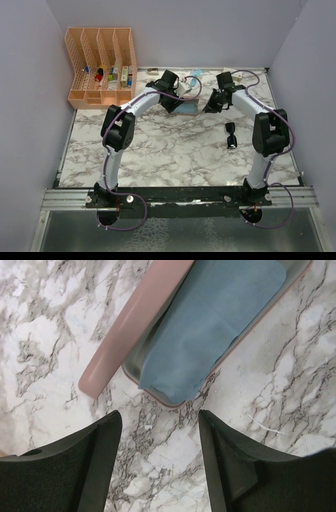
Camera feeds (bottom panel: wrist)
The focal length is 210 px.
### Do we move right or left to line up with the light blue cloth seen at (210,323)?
Right

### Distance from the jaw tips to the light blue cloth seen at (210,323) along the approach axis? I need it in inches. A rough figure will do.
3 inches

